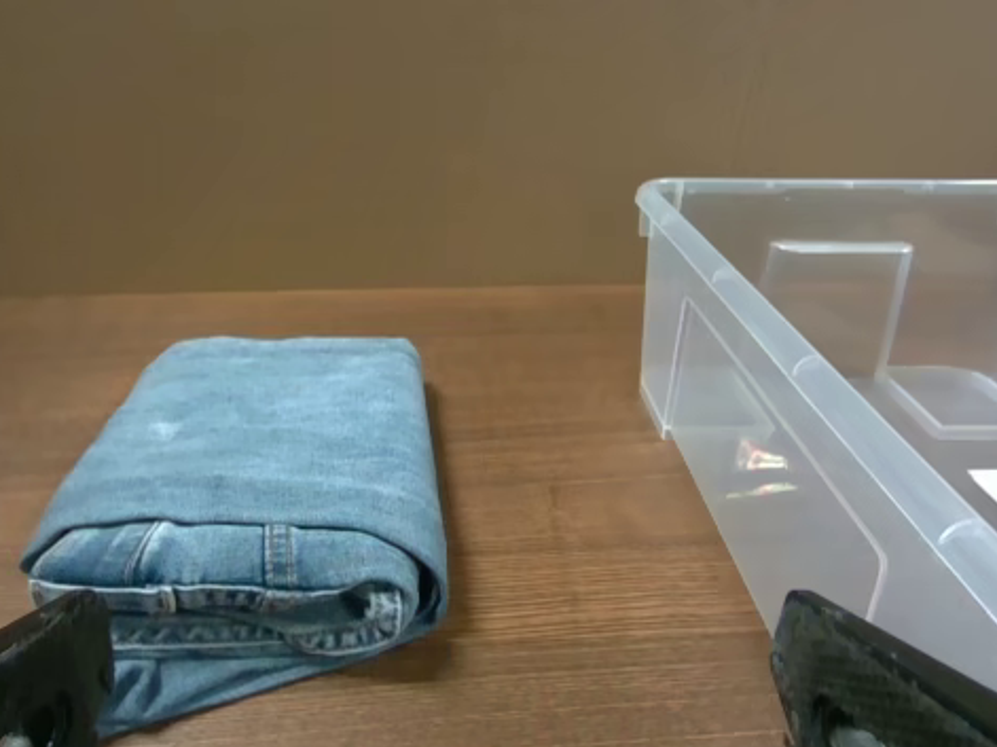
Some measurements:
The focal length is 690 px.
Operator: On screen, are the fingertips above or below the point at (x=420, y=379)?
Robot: The fingertips appear below the point at (x=420, y=379) in the camera image.
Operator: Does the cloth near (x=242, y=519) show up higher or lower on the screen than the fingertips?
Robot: In the picture, the cloth near (x=242, y=519) appears higher than the fingertips.
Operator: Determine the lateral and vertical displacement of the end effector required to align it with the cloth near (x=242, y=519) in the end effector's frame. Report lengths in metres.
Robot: Move 0.084 m left and 0.102 m down.
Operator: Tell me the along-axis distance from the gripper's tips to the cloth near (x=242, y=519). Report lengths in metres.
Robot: 0.157 m.
